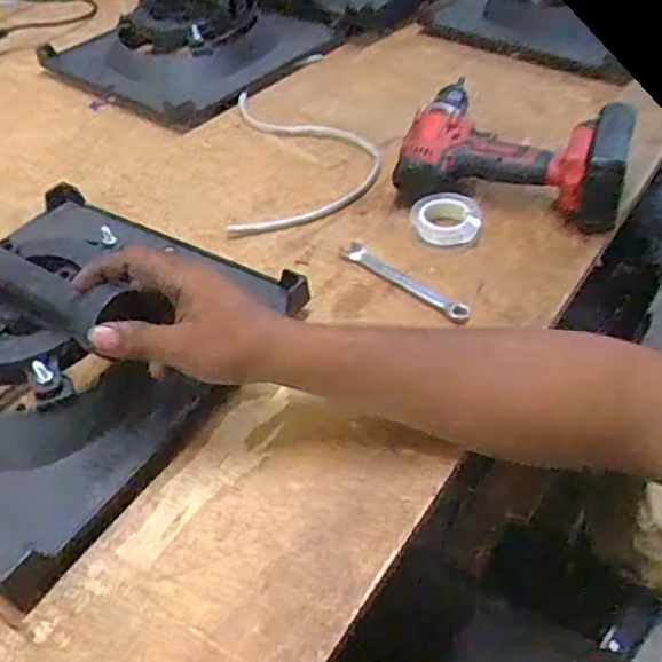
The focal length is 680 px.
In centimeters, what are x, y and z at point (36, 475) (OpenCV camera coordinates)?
(-19.3, 9.5, 44.7)

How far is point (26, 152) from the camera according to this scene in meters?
0.795

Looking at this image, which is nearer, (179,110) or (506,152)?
(506,152)

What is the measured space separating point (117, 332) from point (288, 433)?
138 mm

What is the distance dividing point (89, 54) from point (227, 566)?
750 mm

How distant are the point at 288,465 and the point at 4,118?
646 millimetres

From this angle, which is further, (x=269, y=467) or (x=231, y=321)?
(x=269, y=467)

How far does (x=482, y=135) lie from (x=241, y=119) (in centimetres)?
29.4

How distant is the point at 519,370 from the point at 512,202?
250mm

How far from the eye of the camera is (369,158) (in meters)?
0.712

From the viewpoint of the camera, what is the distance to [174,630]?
387 millimetres

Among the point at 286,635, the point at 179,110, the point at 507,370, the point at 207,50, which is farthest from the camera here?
the point at 207,50

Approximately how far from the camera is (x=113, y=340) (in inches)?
16.06

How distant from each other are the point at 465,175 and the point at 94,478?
40.8 centimetres

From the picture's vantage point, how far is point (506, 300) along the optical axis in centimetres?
55.5

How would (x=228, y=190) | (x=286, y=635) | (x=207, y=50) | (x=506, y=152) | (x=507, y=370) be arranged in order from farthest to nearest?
(x=207, y=50) → (x=228, y=190) → (x=506, y=152) → (x=507, y=370) → (x=286, y=635)

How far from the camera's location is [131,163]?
741mm

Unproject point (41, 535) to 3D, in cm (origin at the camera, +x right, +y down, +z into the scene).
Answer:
(-17.7, 12.5, 41.8)

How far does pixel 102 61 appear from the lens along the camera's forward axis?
887 mm

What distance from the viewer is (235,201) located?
68.3 cm

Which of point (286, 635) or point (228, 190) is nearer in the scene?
point (286, 635)

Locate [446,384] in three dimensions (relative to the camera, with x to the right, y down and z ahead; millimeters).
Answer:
(72, 33, 430)

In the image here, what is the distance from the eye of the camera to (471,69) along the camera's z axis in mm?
790
